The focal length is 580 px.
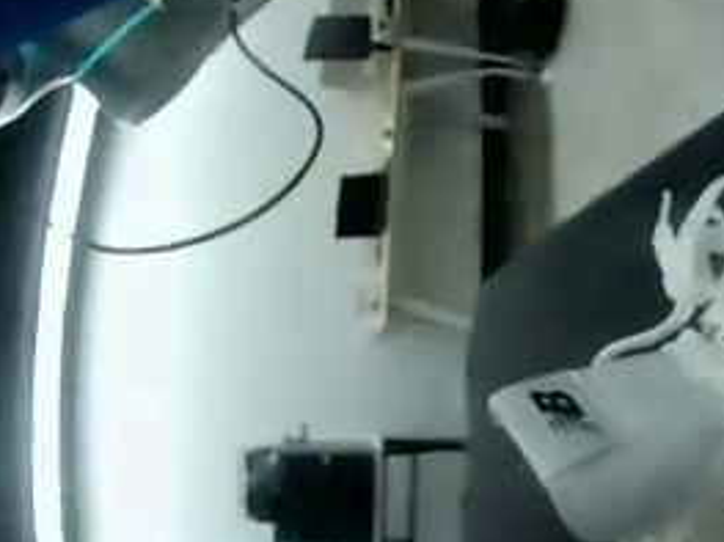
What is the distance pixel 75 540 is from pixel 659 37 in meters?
3.738

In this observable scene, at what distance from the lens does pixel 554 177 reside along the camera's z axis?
2.567 metres

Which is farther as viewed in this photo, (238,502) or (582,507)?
(238,502)

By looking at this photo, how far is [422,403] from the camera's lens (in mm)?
3033

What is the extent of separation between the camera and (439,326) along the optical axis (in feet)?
10.226

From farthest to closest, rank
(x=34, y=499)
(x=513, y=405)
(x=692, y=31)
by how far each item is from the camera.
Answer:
(x=34, y=499) > (x=692, y=31) > (x=513, y=405)

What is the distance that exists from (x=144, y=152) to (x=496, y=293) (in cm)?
299.4

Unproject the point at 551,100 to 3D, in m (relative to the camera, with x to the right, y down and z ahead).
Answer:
(0.891, -0.856, 2.636)

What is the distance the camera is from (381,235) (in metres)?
2.835

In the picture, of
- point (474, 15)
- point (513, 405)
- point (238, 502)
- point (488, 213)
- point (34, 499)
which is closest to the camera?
point (513, 405)

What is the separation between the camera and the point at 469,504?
0.792 m

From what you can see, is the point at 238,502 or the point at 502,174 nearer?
the point at 238,502

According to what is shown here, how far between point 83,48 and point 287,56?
3.196 metres

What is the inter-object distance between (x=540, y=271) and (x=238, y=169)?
2859mm

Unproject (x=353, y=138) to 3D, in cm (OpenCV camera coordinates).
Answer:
(-5.2, -76.6, 330.1)

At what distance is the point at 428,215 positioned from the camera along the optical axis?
3.318 metres

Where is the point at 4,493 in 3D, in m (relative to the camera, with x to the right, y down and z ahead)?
(-2.018, 1.118, 2.611)

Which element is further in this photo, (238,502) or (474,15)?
(474,15)

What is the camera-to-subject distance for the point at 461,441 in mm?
3009

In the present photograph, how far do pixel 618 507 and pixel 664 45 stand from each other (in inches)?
75.72

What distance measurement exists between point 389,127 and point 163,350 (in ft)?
5.475

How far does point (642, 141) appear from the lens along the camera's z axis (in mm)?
1772

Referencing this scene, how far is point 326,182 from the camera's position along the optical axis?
324.2 centimetres
